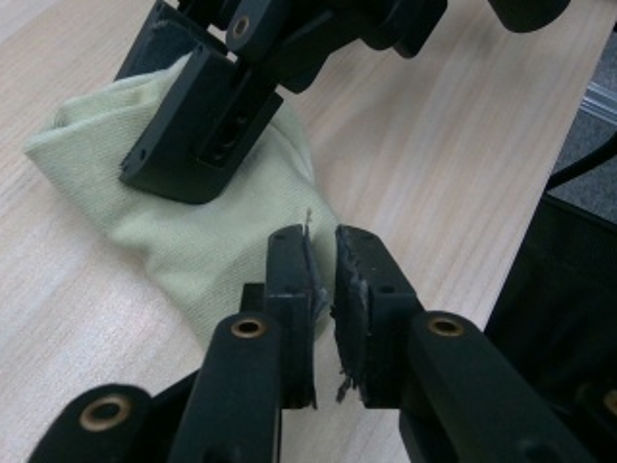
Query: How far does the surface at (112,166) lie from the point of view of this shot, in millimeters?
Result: About 96 millimeters
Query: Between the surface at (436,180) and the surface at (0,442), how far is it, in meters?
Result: About 0.148 meters
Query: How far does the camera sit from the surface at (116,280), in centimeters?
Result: About 11.9 centimeters
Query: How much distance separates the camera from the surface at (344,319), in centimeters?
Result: About 9.0 centimeters
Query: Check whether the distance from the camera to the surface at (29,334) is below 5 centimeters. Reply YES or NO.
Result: NO
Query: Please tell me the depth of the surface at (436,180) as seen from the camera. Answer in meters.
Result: About 0.147 meters
